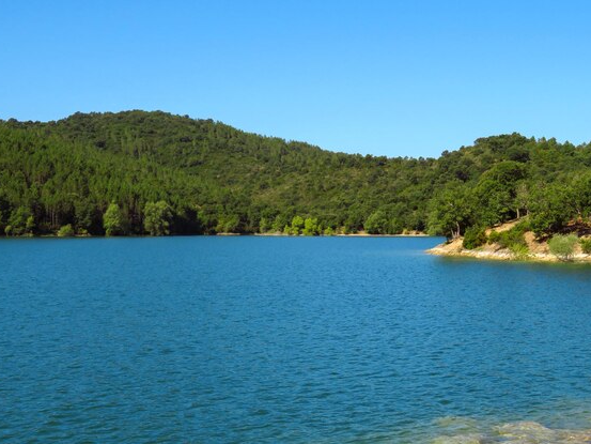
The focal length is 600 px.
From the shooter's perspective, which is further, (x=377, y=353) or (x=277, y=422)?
(x=377, y=353)

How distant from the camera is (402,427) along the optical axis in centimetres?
2388

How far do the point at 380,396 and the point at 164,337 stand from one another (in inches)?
734

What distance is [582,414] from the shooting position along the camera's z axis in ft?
81.9

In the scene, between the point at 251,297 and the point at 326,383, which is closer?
the point at 326,383

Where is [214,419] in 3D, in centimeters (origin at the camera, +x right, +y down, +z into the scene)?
(-336, 819, 2484)

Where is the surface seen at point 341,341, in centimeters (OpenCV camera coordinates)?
(309, 807, 4027)

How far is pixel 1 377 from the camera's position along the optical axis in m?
30.6

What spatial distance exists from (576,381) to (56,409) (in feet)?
81.4

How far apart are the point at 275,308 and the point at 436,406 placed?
97.9 feet

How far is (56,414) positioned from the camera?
25212 mm

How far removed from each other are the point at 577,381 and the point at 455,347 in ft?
30.5

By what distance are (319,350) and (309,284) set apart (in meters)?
40.5

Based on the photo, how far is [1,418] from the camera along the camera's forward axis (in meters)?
24.6

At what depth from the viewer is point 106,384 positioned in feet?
97.8

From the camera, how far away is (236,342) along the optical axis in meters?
39.9

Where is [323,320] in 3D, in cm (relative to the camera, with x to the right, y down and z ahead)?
(228, 806, 4897)

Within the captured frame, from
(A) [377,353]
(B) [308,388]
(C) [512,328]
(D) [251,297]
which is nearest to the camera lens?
(B) [308,388]

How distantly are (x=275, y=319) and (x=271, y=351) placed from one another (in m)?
11.9

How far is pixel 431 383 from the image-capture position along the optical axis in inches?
1184

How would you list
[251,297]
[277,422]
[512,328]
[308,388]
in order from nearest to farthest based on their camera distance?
[277,422] < [308,388] < [512,328] < [251,297]

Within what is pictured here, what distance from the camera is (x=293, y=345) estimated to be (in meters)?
39.1

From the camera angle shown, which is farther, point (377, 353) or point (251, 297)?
point (251, 297)
